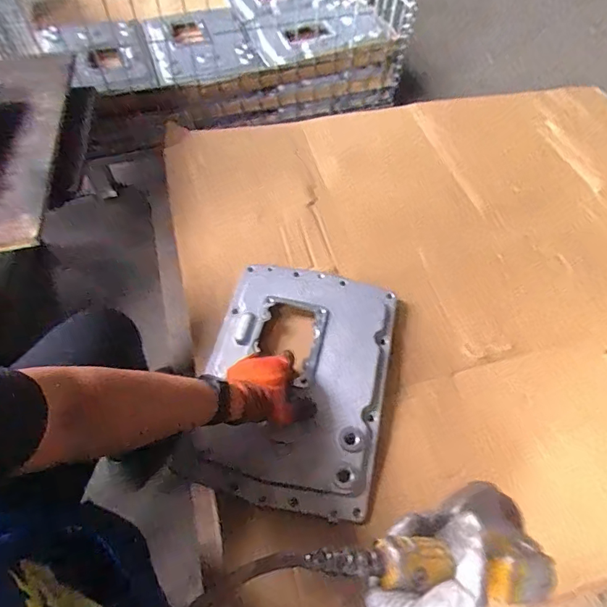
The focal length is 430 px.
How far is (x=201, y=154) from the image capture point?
3.263 feet

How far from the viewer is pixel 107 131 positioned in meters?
1.19

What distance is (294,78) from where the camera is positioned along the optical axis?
120.7cm

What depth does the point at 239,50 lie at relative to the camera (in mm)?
1192

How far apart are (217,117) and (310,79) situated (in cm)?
29.2

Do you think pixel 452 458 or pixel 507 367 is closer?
pixel 452 458

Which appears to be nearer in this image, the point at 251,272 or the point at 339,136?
the point at 251,272

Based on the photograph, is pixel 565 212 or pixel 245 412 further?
pixel 565 212

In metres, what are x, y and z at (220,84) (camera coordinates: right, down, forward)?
(-0.226, -0.596, 1.166)

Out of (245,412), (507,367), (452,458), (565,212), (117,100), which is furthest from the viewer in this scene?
(117,100)

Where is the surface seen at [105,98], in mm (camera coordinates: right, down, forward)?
(-524, -542, 1127)

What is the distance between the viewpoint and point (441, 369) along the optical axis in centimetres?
73.5

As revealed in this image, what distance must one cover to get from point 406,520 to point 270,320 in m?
0.41

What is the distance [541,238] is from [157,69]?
1.07 metres

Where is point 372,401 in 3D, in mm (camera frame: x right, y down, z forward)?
(106, 151, 667)

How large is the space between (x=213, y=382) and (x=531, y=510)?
0.48 m

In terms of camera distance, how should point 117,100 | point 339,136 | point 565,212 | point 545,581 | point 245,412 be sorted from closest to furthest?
point 545,581, point 245,412, point 565,212, point 339,136, point 117,100

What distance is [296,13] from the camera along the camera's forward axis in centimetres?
134.6

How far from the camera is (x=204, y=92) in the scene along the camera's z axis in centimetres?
117.5

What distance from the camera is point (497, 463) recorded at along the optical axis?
2.166ft

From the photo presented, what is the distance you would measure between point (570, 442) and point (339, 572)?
493 mm

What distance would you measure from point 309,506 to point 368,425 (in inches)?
5.48

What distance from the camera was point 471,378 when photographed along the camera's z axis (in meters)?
0.73
